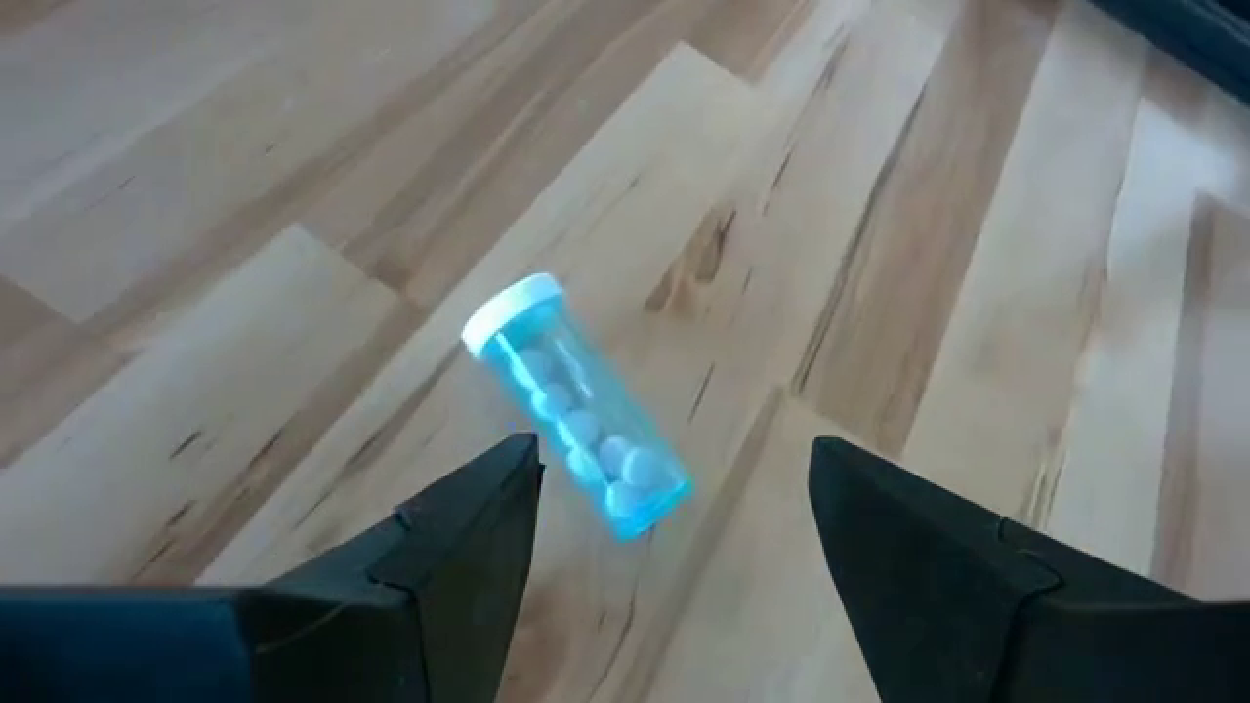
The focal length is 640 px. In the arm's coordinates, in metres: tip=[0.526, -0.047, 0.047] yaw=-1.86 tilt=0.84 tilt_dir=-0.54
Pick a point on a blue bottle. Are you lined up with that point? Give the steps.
Blue bottle: at (577, 430)
Going straight down, the gripper lands at: (623, 518)
Gap right in the image ~ -0.011 m
Gap up in the image ~ 0.021 m
Image right, in the arm's axes = (cos(yaw), sin(yaw)) = (cos(-1.86), sin(-1.86)) = (-0.285, -0.958)
Image up, in the arm's axes = (-sin(yaw), cos(yaw)) = (0.958, -0.285)
Move = gap right * image right + gap up * image up = -0.011 * (-0.285, -0.958) + 0.021 * (0.958, -0.285) = (0.023, 0.005) m
Target = tip + move = (0.526, -0.047) + (0.023, 0.005) = (0.549, -0.042) m
Length of the move = sqrt(0.023**2 + 0.005**2) = 0.024 m
Lined up (within 0.02 m)? 0.024 >= 0.02, so no
